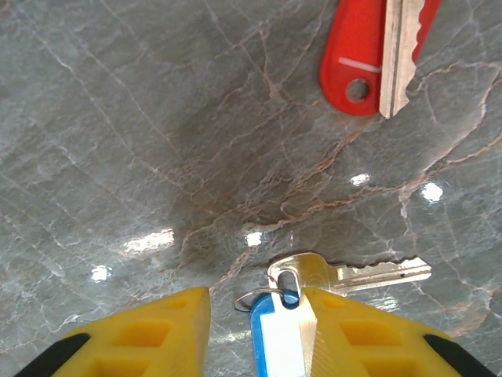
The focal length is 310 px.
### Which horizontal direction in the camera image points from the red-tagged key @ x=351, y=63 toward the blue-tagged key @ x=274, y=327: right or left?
left

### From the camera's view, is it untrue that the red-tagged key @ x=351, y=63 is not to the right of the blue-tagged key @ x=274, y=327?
yes

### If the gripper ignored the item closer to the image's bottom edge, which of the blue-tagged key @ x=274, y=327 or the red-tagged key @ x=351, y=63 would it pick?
the red-tagged key

